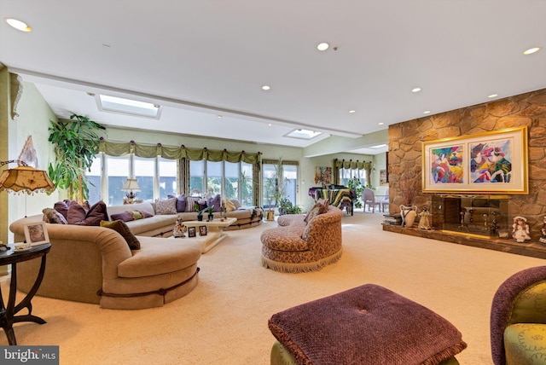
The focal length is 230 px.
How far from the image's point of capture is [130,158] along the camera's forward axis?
6309 mm

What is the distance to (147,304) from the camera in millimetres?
2189

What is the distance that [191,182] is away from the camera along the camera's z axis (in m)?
7.21

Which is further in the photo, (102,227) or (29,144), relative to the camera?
(29,144)

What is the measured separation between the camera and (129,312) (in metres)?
2.12

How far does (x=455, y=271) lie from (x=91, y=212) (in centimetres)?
528

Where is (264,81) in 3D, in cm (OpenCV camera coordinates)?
(-14, -154, 344)

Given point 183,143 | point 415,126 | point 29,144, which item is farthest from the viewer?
point 183,143

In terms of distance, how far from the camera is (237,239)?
4.97m

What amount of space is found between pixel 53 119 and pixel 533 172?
9569 millimetres

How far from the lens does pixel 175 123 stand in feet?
19.9

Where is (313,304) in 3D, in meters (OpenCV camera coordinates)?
(0.25, 0.74, 1.37)

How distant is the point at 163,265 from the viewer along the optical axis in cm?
226

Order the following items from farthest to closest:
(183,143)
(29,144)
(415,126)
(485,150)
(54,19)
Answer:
(183,143), (415,126), (485,150), (29,144), (54,19)

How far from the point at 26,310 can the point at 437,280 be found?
4.41m

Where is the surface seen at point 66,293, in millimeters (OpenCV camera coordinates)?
(-2115, 1143, 2311)

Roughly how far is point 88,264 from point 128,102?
4290 millimetres

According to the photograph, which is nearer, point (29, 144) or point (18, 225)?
point (18, 225)

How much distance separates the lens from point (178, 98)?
4102mm

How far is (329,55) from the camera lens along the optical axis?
107 inches

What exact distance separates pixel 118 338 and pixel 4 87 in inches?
140

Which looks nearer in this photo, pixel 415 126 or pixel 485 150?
pixel 485 150

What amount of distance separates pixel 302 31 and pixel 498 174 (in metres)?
4.59
